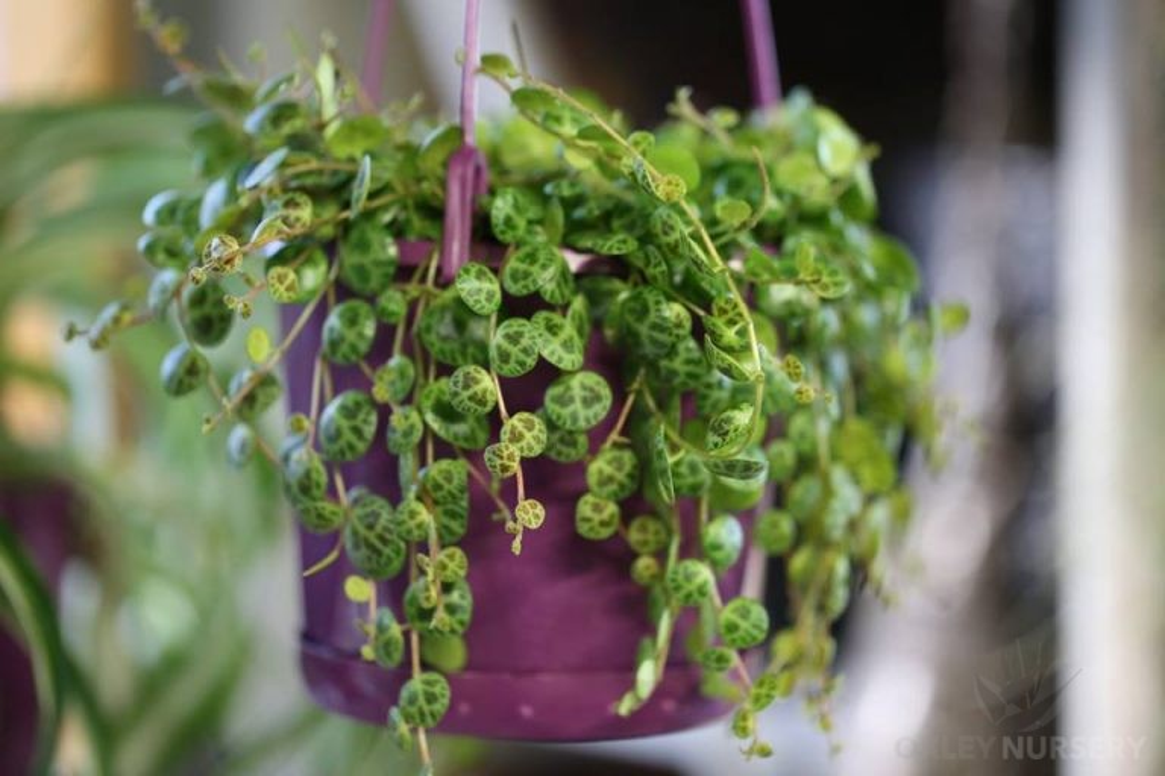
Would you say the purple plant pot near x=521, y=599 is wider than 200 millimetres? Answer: No.
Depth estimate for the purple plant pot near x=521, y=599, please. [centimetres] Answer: 38.1 centimetres.
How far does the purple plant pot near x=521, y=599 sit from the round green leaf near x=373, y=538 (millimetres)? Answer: 37 millimetres.
